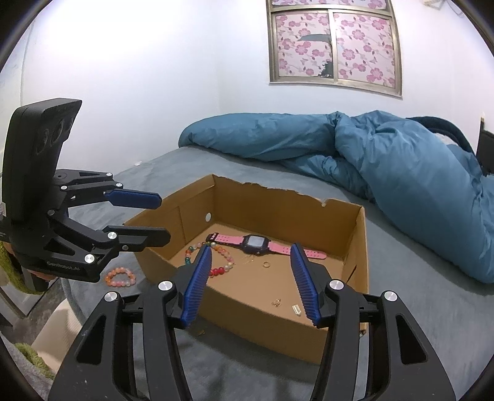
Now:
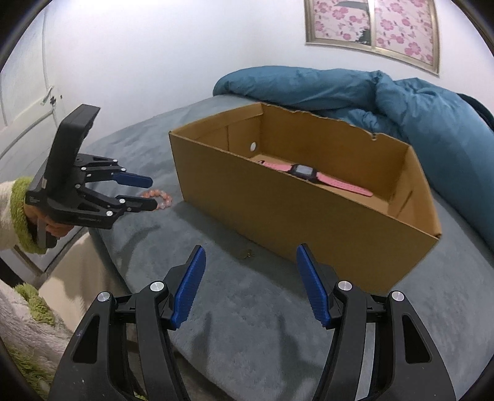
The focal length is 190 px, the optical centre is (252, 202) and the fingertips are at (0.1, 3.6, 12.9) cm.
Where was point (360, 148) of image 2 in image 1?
[310, 215]
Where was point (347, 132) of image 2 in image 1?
[297, 201]
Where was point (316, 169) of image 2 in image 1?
[268, 238]
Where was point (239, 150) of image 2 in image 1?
[193, 224]
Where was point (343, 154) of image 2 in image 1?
[294, 221]
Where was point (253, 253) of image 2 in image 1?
[207, 330]
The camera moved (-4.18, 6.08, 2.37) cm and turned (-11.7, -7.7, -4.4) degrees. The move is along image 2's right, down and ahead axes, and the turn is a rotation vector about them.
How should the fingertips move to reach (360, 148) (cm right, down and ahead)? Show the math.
Same point in image 1: (310, 215)
Lens distortion: too large to triangulate
Depth: about 27.8 cm
Right of the camera: about 18.4 cm
Down from the camera: about -9.3 cm
From the fingertips = (right, down, depth) - fingertips = (18.4, -9.3, 27.8) - (0.1, 3.6, 12.9) = (18.3, -12.9, 14.9) cm
Between the fingers? no
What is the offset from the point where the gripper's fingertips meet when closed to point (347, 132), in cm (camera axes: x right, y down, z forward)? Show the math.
Same point in image 1: (297, 201)
Lens distortion: too large to triangulate
Depth: about 27.8 cm
Right of the camera: about 16.2 cm
Down from the camera: about -11.9 cm
From the fingertips = (right, down, depth) - fingertips = (16.2, -11.9, 27.8) - (0.1, 3.6, 12.9) = (16.1, -15.5, 14.9) cm
Between the fingers? no
